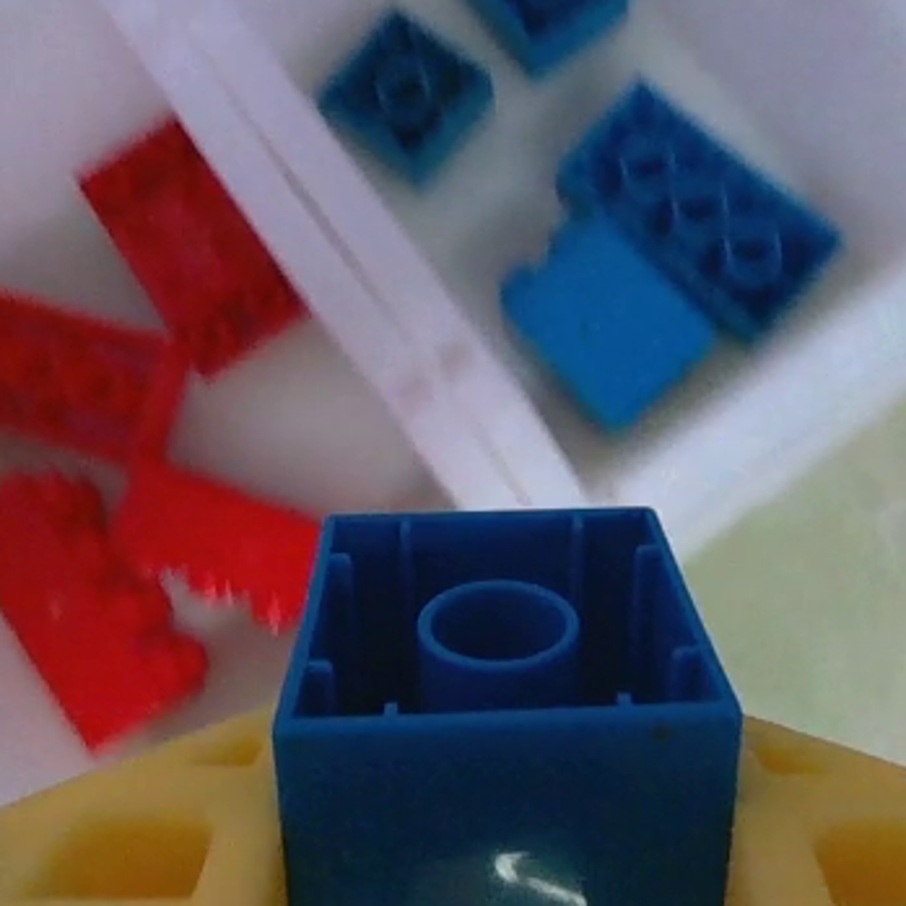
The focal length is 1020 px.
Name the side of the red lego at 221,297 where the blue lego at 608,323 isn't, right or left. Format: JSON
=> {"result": "left"}
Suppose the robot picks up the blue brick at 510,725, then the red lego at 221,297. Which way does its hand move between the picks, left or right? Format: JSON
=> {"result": "left"}
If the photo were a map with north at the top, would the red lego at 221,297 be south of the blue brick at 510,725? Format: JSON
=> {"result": "no"}
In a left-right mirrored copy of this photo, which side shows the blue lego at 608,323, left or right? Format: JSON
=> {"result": "left"}
